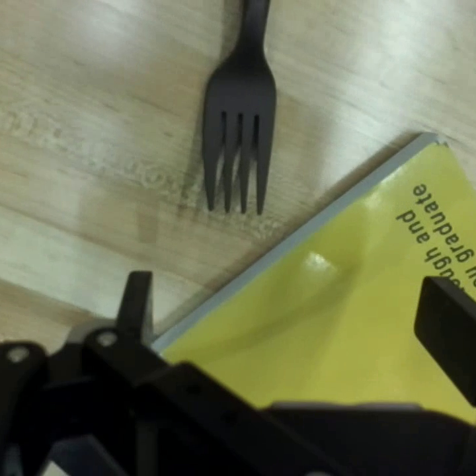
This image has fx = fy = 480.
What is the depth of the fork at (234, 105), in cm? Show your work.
Real span ~ 2.6 cm
Endpoints: (202, 104), (275, 108)
Apparent span = sqrt((275 - 202)**2 + (108 - 104)**2) = 73 px
Depth = focal length * real span / apparent span = 480 * 2.6 / 73 = 17.1 cm
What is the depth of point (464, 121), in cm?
18.4
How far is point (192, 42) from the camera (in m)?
0.167
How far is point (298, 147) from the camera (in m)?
0.181
